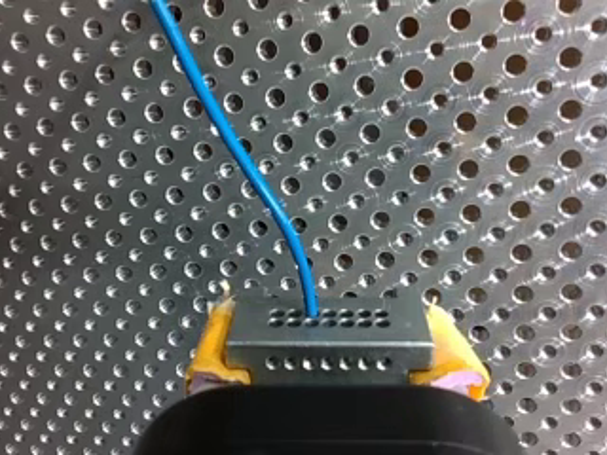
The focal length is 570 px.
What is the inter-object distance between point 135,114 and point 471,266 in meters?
0.172

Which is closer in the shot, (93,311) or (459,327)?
(459,327)

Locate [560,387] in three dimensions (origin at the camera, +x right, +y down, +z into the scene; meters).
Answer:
(0.122, 0.076, 0.267)

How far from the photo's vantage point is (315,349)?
111 mm

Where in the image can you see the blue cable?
(243,162)

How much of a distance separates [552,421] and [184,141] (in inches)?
8.89

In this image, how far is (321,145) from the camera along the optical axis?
257 mm

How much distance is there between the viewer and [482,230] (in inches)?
9.89

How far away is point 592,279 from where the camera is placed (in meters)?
0.246

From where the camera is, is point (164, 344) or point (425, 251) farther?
point (164, 344)

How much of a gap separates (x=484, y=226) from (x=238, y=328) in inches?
6.50

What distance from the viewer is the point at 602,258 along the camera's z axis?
0.242 meters

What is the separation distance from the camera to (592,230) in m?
0.241

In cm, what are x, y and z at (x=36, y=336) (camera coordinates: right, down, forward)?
(-15.5, 6.4, 33.8)

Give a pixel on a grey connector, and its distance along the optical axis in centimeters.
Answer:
(329, 328), 11.5 centimeters

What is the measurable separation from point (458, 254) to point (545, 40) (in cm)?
9.5

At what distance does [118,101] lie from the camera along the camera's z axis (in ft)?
0.899

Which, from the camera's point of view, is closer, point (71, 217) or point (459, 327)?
point (459, 327)

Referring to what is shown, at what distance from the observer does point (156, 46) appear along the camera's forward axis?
0.858 feet
